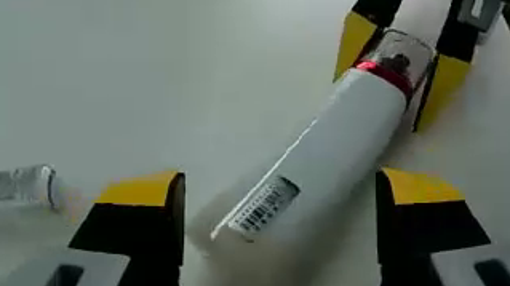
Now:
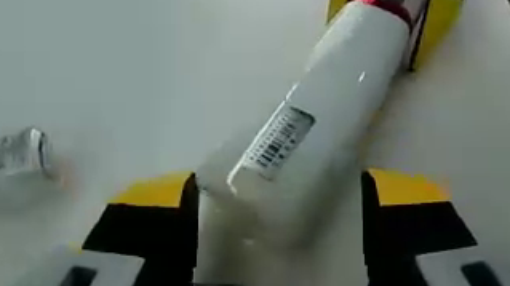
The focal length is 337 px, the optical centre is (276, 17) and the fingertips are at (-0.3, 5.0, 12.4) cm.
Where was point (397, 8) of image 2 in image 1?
[397, 78]
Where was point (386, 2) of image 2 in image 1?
[386, 70]
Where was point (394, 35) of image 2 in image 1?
[392, 103]
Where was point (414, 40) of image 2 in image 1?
[418, 105]
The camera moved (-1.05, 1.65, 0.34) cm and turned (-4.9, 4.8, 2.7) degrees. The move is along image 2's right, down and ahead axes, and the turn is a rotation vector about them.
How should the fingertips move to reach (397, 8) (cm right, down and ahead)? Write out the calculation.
Match in image 1: (397, 78)
Lens distortion: too large to triangulate
Depth ≈ 17.0 cm
Right of the camera ≈ 6.4 cm
Down from the camera ≈ -0.5 cm
Offset = (right, down, depth) − fingertips = (6.4, -0.5, 17.0) − (-0.3, 5.0, 12.4) = (6.7, -5.5, 4.6) cm
If I closed now, would that point be between the fingertips? no
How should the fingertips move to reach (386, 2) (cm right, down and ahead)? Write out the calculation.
Match in image 1: (386, 70)
Lens distortion: too large to triangulate
Depth ≈ 17.1 cm
Right of the camera ≈ 5.8 cm
Down from the camera ≈ -0.8 cm
Offset = (right, down, depth) − fingertips = (5.8, -0.8, 17.1) − (-0.3, 5.0, 12.4) = (6.1, -5.8, 4.7) cm
If I closed now, would that point be between the fingertips? no
